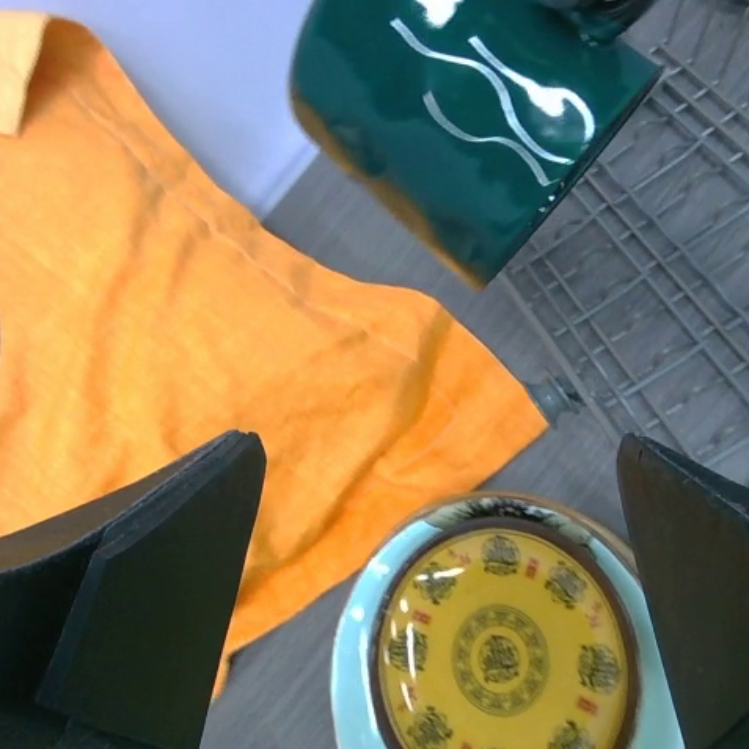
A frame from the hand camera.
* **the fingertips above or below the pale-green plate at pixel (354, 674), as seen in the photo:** above
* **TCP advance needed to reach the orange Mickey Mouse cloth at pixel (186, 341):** 6.5 inches
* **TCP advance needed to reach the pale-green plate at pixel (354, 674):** 0.5 inches
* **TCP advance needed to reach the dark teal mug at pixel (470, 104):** 2.8 inches
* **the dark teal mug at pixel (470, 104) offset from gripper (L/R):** 0.3 inches to the right
